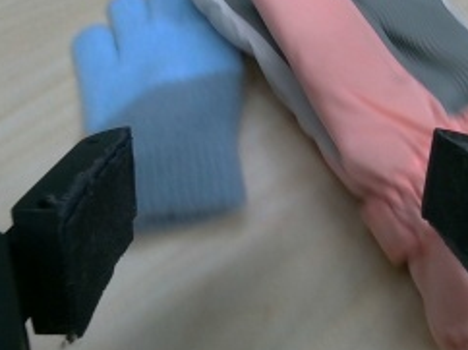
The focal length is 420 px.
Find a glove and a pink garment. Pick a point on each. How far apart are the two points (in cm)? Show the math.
Glove: pixel (159, 68), depth ≈ 18.5 cm
Pink garment: pixel (381, 113), depth ≈ 14.0 cm
Gap in the image plane ≈ 8.6 cm
Depth gap = 18.5 − 14.0 = 4.5 cm
Total distance = √(gap in the image plane² + depth gap²) = √(8.6² + 4.5²) = 9.7 cm
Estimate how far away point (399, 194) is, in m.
0.13
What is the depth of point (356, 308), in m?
0.15
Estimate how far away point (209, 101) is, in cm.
17.7
